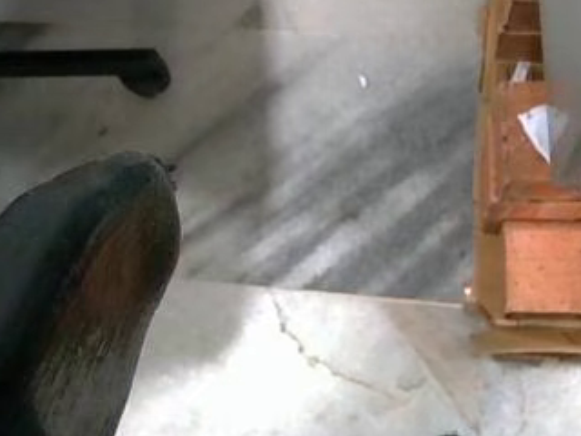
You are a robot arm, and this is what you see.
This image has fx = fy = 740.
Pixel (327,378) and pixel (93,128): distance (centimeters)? Approximately 40 centimeters.
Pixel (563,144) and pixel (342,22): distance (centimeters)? Approximately 41 centimeters.
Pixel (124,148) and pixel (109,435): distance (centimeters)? Approximately 81 centimeters.
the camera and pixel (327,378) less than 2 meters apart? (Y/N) Y
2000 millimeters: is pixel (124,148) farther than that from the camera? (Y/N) N
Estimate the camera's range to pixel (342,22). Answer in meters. The camera is 0.87 meters from pixel (342,22).
